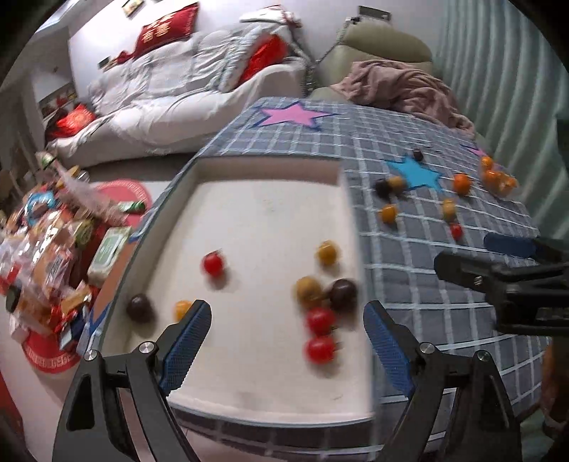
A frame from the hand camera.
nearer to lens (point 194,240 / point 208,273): Point 208,273.
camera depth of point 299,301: 17.4 centimetres.
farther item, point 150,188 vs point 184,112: Point 150,188.
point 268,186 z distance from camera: 28.1 centimetres.
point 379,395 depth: 13.0 centimetres.
